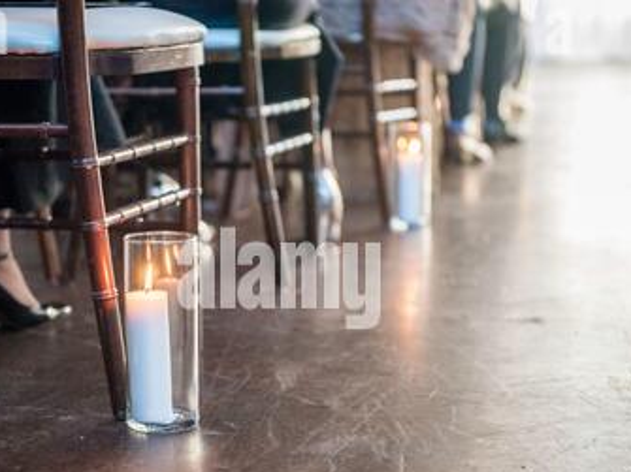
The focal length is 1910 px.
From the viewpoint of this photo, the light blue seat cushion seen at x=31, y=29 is 7 feet away.
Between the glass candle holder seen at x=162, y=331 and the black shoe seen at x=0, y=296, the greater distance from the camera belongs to the black shoe.
